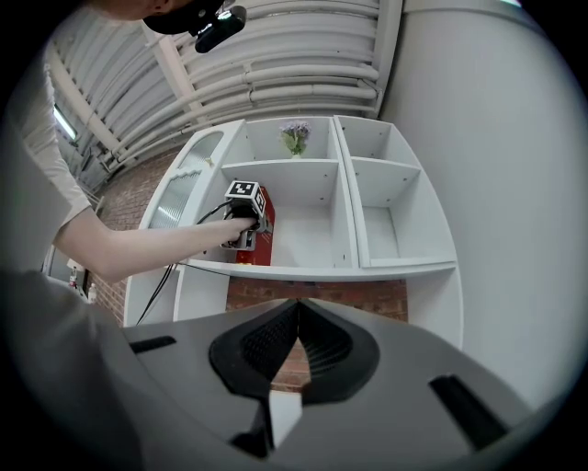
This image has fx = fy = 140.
Compute the depth of the surface at (402, 284) in camera coordinates. Give it in centimeters.
Answer:
49.1cm
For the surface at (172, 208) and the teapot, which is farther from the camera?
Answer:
I don't see a teapot.
